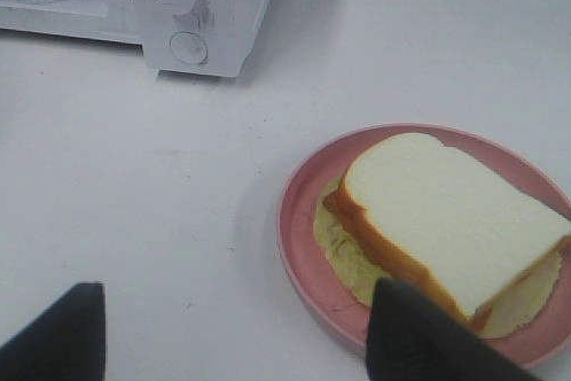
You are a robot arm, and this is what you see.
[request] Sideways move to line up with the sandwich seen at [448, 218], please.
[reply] 0.143 metres to the right
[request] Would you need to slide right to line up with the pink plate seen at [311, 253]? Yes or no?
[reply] Yes
